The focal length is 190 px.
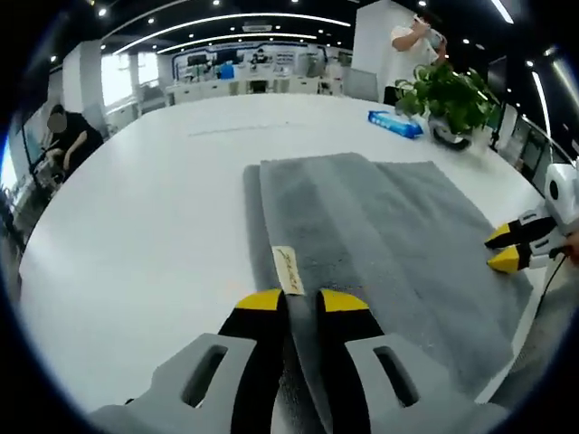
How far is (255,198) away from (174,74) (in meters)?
6.270

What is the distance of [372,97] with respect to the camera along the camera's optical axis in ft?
5.930

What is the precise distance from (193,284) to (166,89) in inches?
105.30

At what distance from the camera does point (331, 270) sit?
0.136 metres

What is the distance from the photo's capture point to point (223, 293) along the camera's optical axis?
127 mm

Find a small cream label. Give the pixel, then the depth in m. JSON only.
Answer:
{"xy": [289, 269], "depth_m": 0.134}

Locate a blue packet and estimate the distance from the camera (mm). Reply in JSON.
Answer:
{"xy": [394, 122], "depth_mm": 474}

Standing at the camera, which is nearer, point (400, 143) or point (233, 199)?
point (233, 199)

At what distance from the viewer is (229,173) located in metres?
0.249

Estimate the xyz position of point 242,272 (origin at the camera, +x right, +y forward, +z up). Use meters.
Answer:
(-0.043, 0.142, -0.049)

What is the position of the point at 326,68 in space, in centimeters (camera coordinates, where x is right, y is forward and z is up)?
(49.4, 255.2, 240.3)

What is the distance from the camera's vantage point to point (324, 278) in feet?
0.429

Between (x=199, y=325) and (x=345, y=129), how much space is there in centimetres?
46.8

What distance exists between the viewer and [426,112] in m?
0.471

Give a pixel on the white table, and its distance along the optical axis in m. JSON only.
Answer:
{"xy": [154, 217], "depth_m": 0.178}

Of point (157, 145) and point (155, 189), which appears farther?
point (157, 145)

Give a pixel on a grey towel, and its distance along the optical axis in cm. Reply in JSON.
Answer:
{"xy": [398, 235], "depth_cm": 16.7}

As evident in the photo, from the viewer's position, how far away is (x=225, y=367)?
44 mm

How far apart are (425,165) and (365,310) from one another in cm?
34.6

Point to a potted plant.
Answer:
(450, 94)

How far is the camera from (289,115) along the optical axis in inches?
19.67

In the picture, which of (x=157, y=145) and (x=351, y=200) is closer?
(x=351, y=200)
